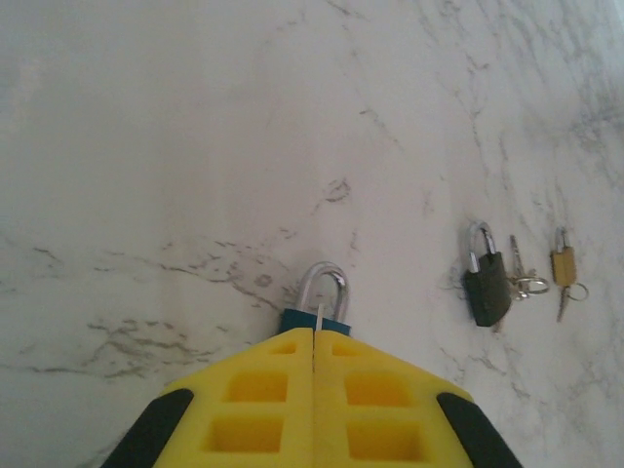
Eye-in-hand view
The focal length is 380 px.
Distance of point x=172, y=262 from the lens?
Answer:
Its depth is about 9.8 cm.
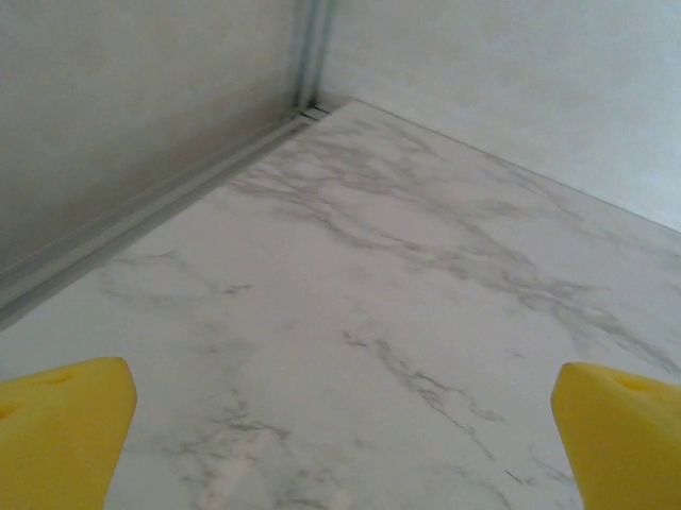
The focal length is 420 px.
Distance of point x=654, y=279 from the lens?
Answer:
Its depth is about 35.7 cm.
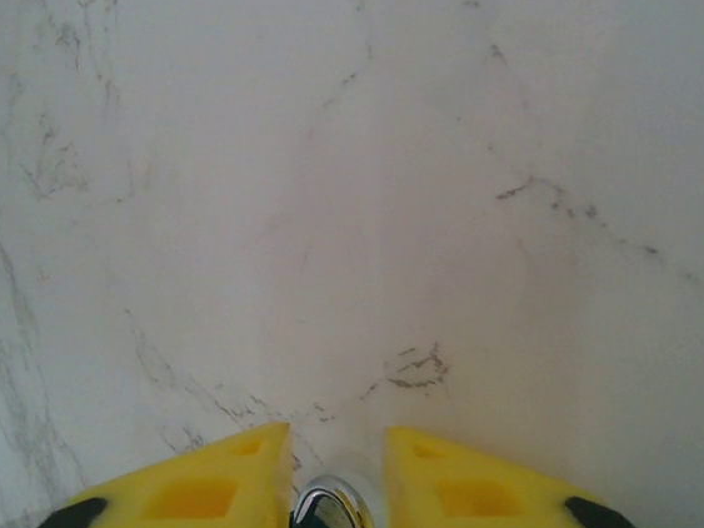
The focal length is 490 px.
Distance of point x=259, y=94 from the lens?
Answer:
Its depth is about 11.7 cm.
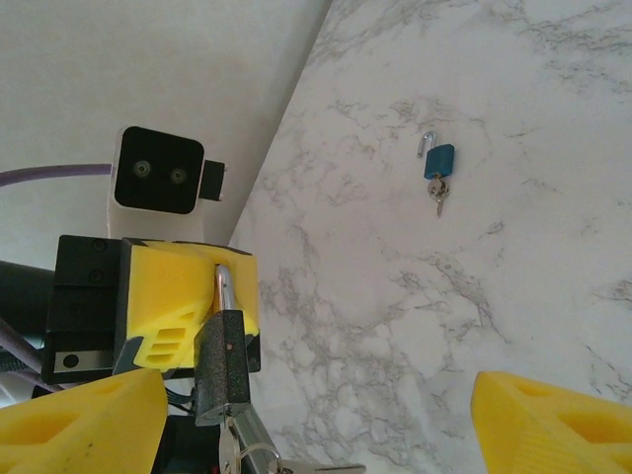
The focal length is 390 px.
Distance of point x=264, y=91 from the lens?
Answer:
Its depth is about 70.5 cm.
